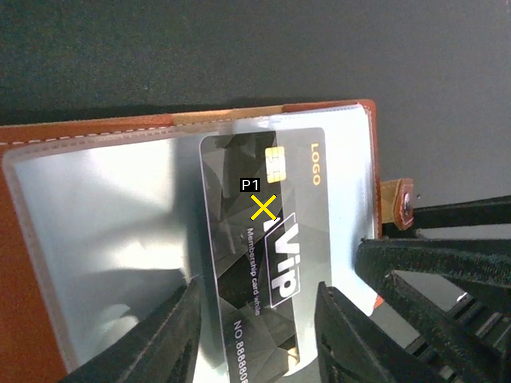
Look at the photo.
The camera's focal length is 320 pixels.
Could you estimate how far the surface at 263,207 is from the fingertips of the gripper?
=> 29 mm away.
